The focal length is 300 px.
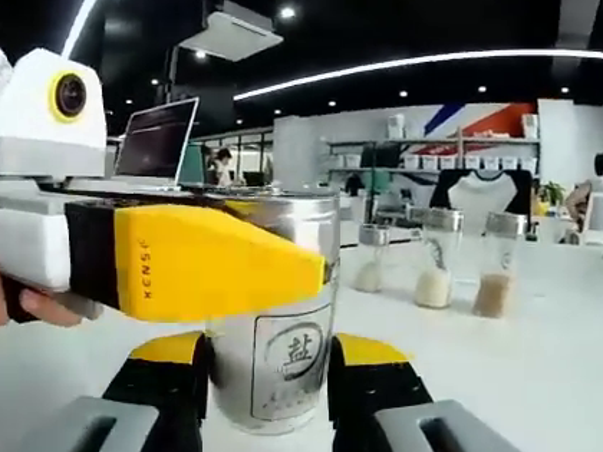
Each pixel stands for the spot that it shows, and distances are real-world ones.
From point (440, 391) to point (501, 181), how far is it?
1.08 m

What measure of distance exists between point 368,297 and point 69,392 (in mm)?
348

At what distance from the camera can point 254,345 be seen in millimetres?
85

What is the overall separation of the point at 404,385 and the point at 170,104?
882 mm

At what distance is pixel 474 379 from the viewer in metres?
0.19

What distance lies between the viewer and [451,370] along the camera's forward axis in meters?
0.21

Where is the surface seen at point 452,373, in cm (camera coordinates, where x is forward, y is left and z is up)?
(20.5, -12.6, -12.2)

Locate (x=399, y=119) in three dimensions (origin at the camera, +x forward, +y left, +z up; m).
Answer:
(4.974, -1.789, 1.843)

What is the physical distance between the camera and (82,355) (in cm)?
17.9

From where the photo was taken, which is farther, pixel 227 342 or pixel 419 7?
pixel 419 7

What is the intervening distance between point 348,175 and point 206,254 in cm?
574.0

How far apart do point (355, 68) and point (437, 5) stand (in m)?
1.60

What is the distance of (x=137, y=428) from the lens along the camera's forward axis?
4.9 centimetres

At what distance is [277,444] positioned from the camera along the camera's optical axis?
0.14 meters

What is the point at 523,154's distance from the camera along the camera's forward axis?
373.4cm

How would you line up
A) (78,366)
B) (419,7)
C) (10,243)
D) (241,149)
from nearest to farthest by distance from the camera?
(10,243) < (78,366) < (419,7) < (241,149)

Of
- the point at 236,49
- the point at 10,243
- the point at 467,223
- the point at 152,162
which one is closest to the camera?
the point at 10,243

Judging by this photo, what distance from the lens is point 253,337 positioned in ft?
0.28

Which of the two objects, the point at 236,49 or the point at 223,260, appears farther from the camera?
the point at 236,49

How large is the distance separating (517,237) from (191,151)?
6.011 ft

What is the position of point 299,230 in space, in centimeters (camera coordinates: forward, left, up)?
(7.3, 0.1, -0.1)

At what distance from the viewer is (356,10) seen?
2773 millimetres
